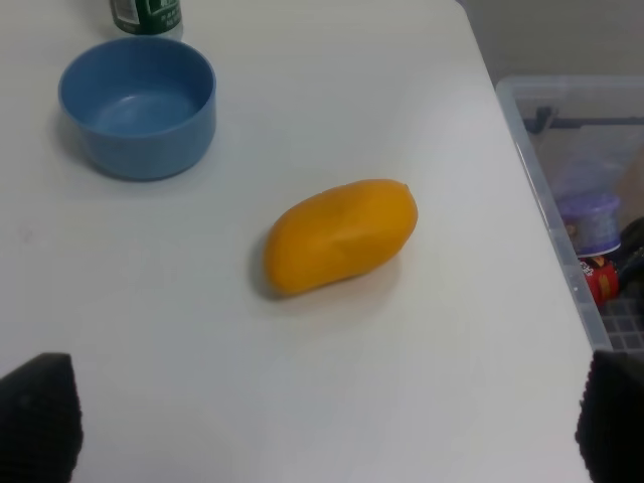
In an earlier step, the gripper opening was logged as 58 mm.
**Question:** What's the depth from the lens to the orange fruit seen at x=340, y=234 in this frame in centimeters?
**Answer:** The range from the camera to the orange fruit seen at x=340, y=234 is 40.0 centimeters.

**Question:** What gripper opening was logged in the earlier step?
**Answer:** The logged gripper opening was 58 mm.

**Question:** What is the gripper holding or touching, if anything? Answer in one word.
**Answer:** Nothing

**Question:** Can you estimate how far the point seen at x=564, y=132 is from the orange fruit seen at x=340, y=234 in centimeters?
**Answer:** The distance from the orange fruit seen at x=340, y=234 to the point seen at x=564, y=132 is 34.1 centimeters.

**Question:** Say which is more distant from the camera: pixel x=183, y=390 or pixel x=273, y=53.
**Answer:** Of pixel x=183, y=390 and pixel x=273, y=53, the one farther from the camera is pixel x=273, y=53.

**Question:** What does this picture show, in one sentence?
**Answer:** It shows a robot gripper's view of a white tabletop with an orange-yellow object, a blue bowl and a container of items off to the right.

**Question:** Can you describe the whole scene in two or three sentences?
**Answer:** A smooth, elongated orange-yellow object lies on a white table, with a round blue bowl and part of a green item farther back on the left. To the right is a clear-sided container with a purple item and a red item inside. Dark gripper tips show at the lower left and right edges.

